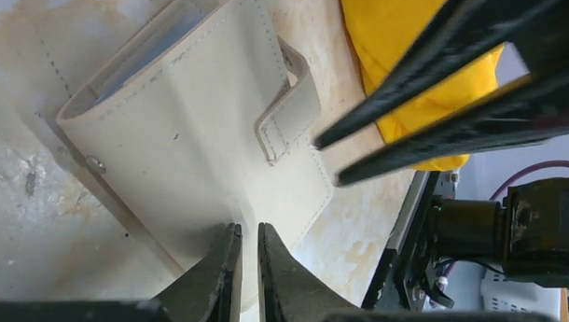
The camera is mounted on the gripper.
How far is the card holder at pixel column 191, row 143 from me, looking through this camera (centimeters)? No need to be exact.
12 cm.
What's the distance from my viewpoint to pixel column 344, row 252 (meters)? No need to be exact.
I'd estimate 0.28 m.
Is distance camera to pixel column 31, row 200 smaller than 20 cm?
yes
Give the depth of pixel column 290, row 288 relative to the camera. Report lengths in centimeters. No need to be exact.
The depth is 8 cm.
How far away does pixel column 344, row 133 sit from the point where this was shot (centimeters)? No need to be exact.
That's 12 cm.
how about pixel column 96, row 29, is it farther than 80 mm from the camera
yes
